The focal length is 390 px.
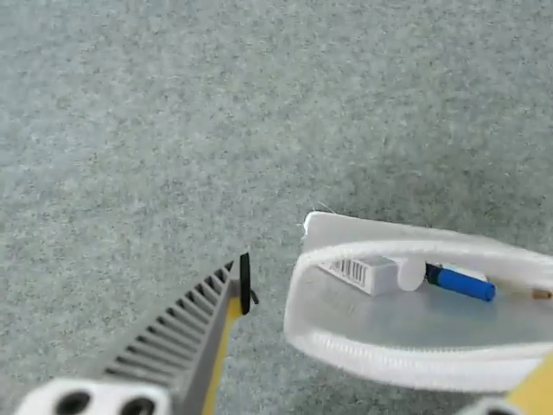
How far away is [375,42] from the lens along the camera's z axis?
36.9cm

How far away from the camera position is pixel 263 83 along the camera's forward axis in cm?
36.0

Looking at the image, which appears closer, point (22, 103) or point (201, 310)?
point (201, 310)

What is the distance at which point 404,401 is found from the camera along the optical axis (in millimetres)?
289

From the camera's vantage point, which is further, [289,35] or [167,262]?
[289,35]

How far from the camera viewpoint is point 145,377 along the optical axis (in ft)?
0.261

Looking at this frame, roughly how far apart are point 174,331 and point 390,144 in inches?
11.49

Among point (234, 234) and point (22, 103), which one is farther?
point (22, 103)

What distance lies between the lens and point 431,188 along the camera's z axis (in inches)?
13.05

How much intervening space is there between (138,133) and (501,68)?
334 mm

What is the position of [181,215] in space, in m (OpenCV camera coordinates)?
(-0.072, 0.011, 0.329)

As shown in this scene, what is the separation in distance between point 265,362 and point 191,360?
22.9 cm

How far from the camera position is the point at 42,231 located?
1.074ft

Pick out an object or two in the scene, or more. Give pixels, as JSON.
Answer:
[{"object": "white eraser", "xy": [359, 271]}, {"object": "blue-capped pen", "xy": [463, 284]}]

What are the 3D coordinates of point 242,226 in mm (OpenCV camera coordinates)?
(-21, 20, 325)

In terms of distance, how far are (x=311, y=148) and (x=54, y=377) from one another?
10.69 inches

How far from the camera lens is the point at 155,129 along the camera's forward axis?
1.148ft

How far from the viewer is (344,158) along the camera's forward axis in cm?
33.9
